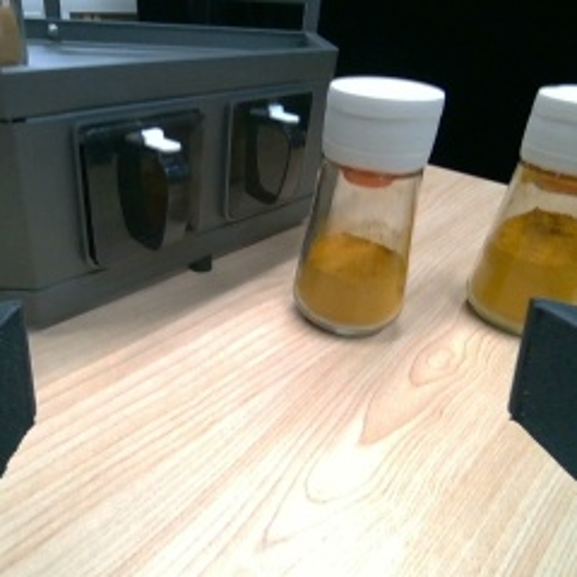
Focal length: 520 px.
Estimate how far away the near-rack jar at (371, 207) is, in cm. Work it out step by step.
Physical size ≈ 5.2 cm
Opposite edges: (316, 198), (413, 215)
Size in the image = √((413 - 316)² + (215 - 198)²) = 98 px
Distance from the camera = focal length × physical size / size in the image = 520 × 5.2 / 98 = 27.6 cm
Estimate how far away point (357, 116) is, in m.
0.242
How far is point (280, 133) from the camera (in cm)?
34.4
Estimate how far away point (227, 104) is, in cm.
31.8
